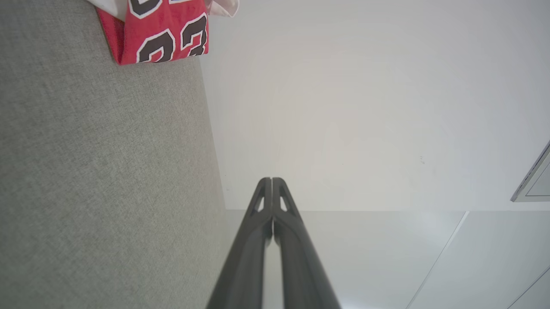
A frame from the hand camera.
[request] Which of these two is further from the camera: pixel 423,102, pixel 50,155? Tell me briefly.
[reply] My answer is pixel 423,102.
[request] Of the two, pixel 398,29 and pixel 246,187, which is closest to the camera? Tell me briefly.
[reply] Should be pixel 398,29.
[request] Is pixel 202,261 further back in the scene than pixel 377,134? Answer yes or no.
[reply] no
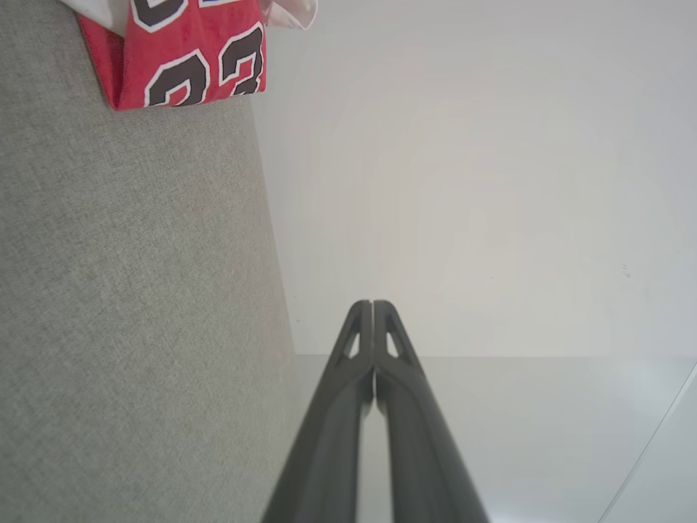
[request] Which of these two is further from the camera: pixel 544,323, pixel 335,17? Tell me briefly.
[reply] My answer is pixel 544,323.
[request] Of the two, pixel 157,346 and pixel 51,367, which is closest to the camera? Tell me briefly.
[reply] Should be pixel 51,367.
[request] Is pixel 278,182 further back in the scene than pixel 189,318? Answer yes or no.
[reply] yes
